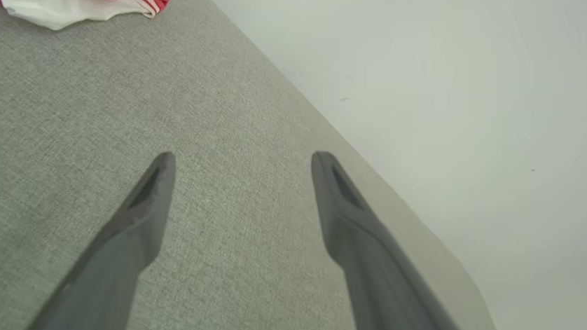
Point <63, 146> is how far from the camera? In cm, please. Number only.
15.4
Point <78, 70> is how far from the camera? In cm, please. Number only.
17.9
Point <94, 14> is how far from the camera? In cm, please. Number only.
20.0
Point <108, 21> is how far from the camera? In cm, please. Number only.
21.7
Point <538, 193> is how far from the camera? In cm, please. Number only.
80.6
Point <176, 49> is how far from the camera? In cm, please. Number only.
26.5
